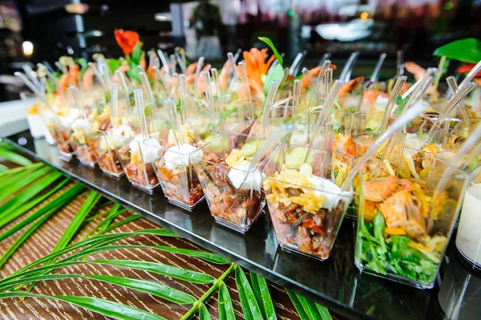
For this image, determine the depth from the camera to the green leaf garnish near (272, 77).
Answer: Around 33.6cm.
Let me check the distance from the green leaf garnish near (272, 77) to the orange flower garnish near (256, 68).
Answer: Around 3.1cm.
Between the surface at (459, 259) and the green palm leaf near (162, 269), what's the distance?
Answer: Around 19.8cm.
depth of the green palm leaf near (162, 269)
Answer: Around 24.1cm.
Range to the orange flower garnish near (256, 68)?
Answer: Around 35.9cm.
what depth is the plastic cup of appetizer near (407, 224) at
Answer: Around 19.0cm.
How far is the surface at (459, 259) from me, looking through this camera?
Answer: Around 22.2cm.
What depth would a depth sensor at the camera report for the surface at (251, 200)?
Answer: Around 24.8cm.
